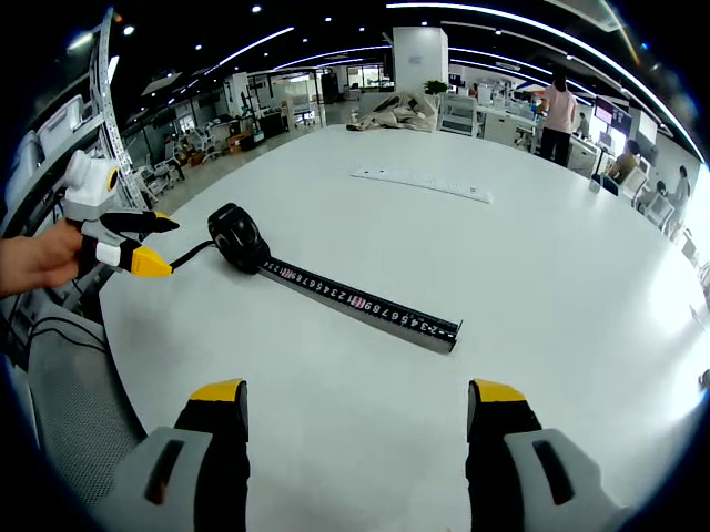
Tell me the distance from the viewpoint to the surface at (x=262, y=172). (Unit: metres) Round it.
0.58
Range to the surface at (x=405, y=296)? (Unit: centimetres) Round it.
25
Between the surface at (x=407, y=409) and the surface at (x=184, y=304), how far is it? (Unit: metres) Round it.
0.31
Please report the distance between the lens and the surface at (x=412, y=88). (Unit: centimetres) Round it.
396
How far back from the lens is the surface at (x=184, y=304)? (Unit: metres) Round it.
0.26
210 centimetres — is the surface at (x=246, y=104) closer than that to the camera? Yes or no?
No.
